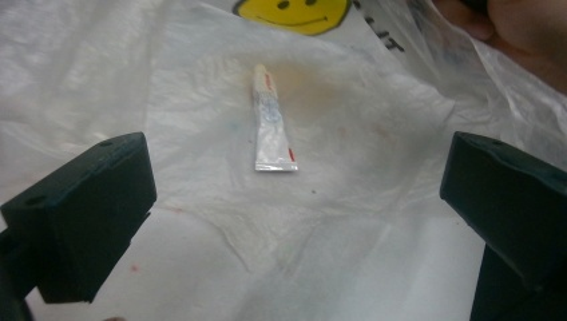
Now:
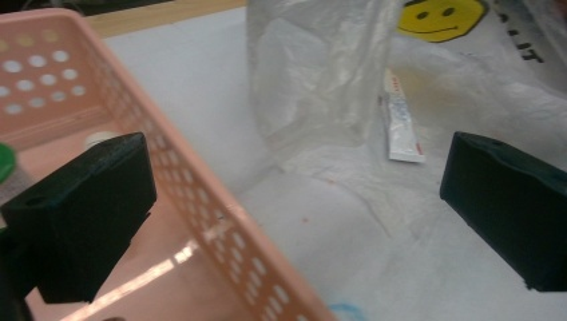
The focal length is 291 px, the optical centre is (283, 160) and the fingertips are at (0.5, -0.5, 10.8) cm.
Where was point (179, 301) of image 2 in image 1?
out of view
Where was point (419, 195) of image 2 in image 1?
[286, 212]
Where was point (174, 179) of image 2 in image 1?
out of view
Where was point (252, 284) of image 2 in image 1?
out of view
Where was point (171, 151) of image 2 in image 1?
out of view
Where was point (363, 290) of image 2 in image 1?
out of view
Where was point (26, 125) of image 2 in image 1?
out of view
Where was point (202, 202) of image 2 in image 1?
out of view
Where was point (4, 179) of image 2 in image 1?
out of view
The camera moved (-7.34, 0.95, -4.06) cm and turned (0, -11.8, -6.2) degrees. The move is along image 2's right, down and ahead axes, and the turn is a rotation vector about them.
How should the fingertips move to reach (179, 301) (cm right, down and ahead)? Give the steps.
Same point in image 1: out of view, so can't triangulate
Depth ~ 17.3 cm
Right of the camera = (x - centre x) * depth / focal length = (179 - 283) * 17.3 / 291 = -6.2 cm
Down from the camera = (y - centre y) * depth / focal length = (301 - 160) * 17.3 / 291 = 8.4 cm
Offset = (right, down, depth) - fingertips = (-6.2, 8.4, 17.3) - (0.5, -0.5, 10.8) = (-6.7, 8.9, 6.5) cm
Between the fingers? no
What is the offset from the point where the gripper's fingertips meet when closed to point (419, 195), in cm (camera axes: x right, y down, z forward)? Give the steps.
Same point in image 1: (286, 212)
Lens distortion: small
Without the rotation = (286, 212) rotated by (0, 11.8, 6.2) degrees = (341, 216)
Disparity in x = 341 - 419 = -78 px
Pixels from centre = 341 - 283 = 58 px
Depth = (focal length * move right - pixels from centre * move ahead) / disparity = (291 * (-7.34) - 58 * (-4.06)) / (-78) = (-2135.94 - (-235.48)) / (-78) = -1900.46 / (-78) = 24.4 cm
Right of the camera = (x - centre x) * depth / focal length = (419 - 283) * 24.4 / 291 = 11.4 cm
Down from the camera = (y - centre y) * depth / focal length = (195 - 160) * 24.4 / 291 = 2.9 cm
Offset = (right, down, depth) - fingertips = (11.4, 2.9, 24.4) - (0.5, -0.5, 10.8) = (10.9, 3.4, 13.6) cm
Between the fingers? no
